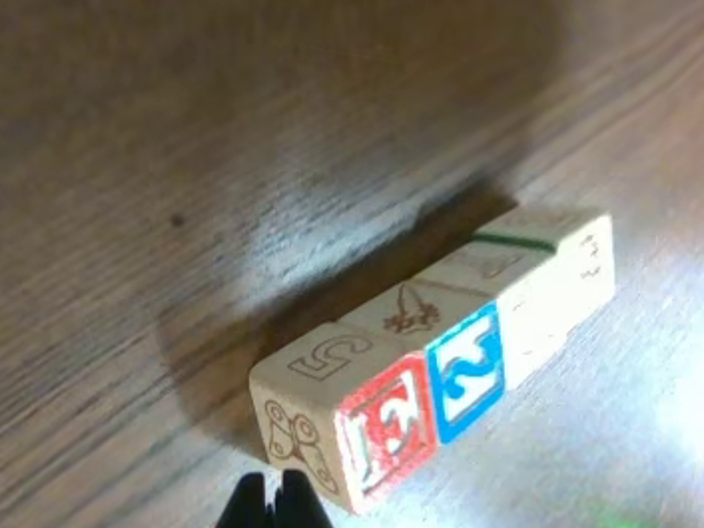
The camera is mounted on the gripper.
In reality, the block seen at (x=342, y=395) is 4.4 cm wide.
